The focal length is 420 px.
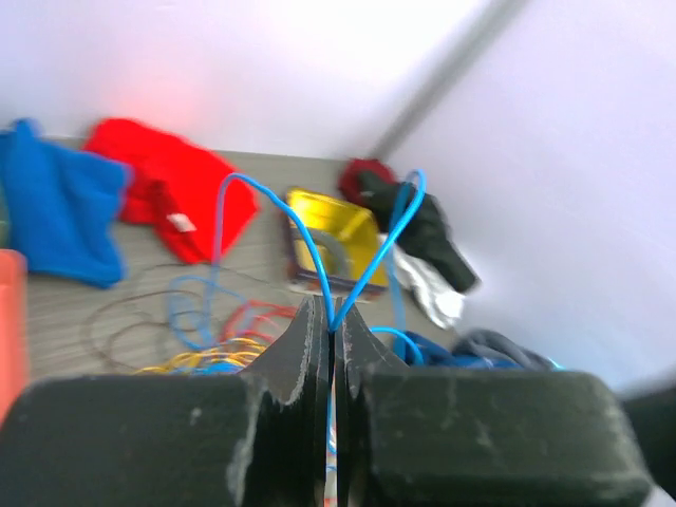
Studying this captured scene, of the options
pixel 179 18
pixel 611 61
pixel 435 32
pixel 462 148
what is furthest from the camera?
pixel 462 148

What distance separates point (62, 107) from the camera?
0.511 metres

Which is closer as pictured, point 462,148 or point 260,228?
point 260,228

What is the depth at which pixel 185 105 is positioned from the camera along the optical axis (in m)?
0.594

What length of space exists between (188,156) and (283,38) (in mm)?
213

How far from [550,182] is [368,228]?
317 millimetres

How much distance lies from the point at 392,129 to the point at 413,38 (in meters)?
0.214

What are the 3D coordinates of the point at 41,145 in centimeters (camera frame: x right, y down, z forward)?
(-33.0, -12.3, 45.5)

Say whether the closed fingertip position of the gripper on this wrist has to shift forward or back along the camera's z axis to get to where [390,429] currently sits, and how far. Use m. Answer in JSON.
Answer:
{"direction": "back", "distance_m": 0.116}

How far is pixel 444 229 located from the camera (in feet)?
2.278

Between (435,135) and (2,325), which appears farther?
(435,135)

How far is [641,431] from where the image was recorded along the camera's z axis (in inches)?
9.22

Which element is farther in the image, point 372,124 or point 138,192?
point 372,124

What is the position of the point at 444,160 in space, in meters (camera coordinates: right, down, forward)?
(0.210, -0.192, 0.829)

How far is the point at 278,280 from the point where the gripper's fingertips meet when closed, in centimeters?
46.8

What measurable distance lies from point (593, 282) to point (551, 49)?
386 mm

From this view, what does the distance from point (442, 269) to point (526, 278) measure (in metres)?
0.169

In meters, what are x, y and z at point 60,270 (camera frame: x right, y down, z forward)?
(-0.275, 0.015, 0.406)

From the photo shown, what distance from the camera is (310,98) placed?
0.701m

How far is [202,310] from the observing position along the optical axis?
0.512 metres

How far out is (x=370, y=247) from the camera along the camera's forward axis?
2.385 feet

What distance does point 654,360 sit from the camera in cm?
61.4

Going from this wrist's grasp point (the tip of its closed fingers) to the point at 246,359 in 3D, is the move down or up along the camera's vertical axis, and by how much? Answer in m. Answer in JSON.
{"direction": "down", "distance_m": 0.107}

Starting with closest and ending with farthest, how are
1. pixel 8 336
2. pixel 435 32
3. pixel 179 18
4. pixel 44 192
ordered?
pixel 8 336
pixel 44 192
pixel 179 18
pixel 435 32

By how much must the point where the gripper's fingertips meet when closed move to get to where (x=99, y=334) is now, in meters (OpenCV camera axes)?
(-0.246, 0.064, 0.279)

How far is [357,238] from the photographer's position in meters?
0.753
